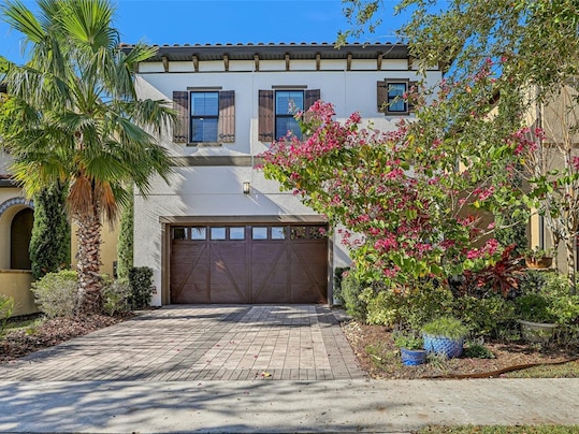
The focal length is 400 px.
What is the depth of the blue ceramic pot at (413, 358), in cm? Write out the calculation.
Edges: (400, 356), (426, 358)
Real span ~ 36.0 cm
Span in the image = sqrt((426 - 400)**2 + (358 - 356)**2) = 26 px
Distance = focal length * real span / span in the image = 400 * 36.0 / 26 = 553.8 cm
